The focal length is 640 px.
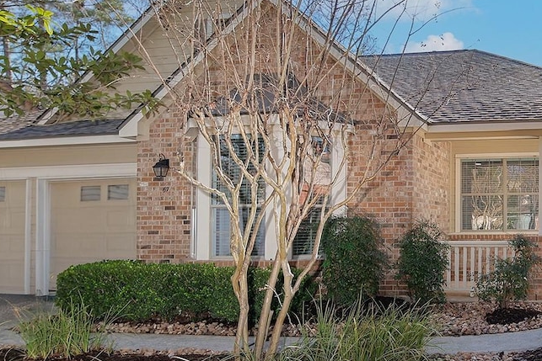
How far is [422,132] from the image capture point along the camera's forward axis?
31.3 ft

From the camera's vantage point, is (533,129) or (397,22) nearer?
(397,22)

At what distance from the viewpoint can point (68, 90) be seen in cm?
633

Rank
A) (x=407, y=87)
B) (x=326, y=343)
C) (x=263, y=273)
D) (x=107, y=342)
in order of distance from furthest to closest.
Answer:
(x=407, y=87) → (x=263, y=273) → (x=107, y=342) → (x=326, y=343)

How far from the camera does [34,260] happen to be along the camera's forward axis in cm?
1168

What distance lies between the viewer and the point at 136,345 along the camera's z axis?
22.8 ft

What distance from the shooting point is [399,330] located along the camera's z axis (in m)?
5.15

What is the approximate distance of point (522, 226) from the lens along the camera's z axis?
11.5 m

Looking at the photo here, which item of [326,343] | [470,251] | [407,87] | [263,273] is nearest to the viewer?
[326,343]

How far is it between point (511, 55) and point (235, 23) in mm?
10204

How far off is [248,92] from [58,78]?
2.45 metres

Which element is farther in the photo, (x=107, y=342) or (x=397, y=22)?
(x=107, y=342)

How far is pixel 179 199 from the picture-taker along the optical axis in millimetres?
9701

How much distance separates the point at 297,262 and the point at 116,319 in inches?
98.7

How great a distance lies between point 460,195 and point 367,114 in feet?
12.0

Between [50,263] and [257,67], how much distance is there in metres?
7.35

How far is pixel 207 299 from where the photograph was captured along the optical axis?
799cm

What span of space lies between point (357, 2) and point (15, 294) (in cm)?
915

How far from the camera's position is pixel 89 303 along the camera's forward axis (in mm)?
8372

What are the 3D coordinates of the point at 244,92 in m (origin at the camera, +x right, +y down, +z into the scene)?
(-0.18, -0.62, 4.60)

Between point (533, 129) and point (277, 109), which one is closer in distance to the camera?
point (277, 109)

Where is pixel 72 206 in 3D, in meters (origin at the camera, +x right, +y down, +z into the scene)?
(-3.48, 0.47, 11.63)

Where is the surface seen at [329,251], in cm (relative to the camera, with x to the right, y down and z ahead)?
(74, 90, 811)
